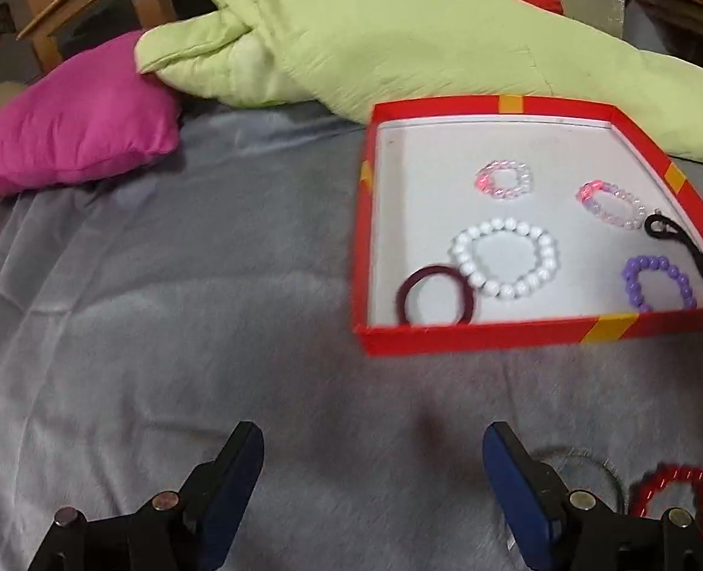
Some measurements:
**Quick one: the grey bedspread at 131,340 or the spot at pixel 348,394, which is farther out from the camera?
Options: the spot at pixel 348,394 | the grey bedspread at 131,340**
the grey bedspread at 131,340

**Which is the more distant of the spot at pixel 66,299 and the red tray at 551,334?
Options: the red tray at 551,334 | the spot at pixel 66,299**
the spot at pixel 66,299

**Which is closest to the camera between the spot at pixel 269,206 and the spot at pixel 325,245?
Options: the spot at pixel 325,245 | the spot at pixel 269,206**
the spot at pixel 325,245

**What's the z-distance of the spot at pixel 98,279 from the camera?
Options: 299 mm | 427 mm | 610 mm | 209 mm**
299 mm

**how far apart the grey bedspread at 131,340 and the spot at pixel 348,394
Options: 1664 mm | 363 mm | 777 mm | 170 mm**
170 mm

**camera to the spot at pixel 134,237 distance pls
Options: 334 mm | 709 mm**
334 mm

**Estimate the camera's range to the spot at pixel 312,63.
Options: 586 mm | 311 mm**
311 mm

